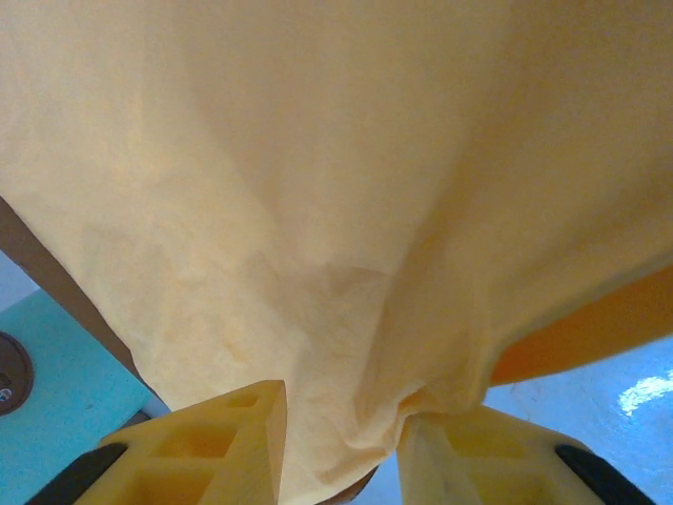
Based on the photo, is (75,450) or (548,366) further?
(75,450)

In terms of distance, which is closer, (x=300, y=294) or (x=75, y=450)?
(x=300, y=294)

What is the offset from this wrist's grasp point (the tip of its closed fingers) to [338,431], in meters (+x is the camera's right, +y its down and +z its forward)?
(0.000, 0.011, 0.010)

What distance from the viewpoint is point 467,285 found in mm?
71

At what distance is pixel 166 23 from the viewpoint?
8.1cm

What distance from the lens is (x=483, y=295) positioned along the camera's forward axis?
69 mm

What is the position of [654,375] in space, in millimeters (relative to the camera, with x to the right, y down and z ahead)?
(80, 31, 102)

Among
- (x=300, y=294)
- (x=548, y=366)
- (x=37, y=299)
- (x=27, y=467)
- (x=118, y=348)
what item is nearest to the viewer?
(x=548, y=366)

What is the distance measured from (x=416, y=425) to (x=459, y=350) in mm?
15

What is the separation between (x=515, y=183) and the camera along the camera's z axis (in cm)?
6.4

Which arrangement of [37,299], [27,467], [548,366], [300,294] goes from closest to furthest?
[548,366] → [300,294] → [27,467] → [37,299]

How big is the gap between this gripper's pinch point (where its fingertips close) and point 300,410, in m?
0.021

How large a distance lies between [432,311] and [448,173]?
2.5 cm

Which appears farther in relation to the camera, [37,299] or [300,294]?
[37,299]

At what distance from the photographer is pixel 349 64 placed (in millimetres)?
65

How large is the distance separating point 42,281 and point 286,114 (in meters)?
0.141

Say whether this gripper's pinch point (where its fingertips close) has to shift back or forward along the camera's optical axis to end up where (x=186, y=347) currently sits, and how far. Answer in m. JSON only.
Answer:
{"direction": "forward", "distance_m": 0.044}

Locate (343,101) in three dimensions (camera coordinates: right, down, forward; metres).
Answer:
(0.001, -0.025, 0.069)

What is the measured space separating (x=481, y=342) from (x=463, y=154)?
31 millimetres

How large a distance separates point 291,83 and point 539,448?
0.238 feet

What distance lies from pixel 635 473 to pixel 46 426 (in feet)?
0.864

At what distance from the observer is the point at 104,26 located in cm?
9.1

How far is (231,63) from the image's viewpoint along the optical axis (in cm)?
7.8

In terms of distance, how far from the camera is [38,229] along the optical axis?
0.520ft

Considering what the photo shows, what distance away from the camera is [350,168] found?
7.4cm

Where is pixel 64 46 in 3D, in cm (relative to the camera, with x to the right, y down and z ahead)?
(-6.7, -5.1, 10.2)

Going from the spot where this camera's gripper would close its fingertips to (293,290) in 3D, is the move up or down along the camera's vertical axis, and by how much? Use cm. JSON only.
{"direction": "up", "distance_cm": 2.5}
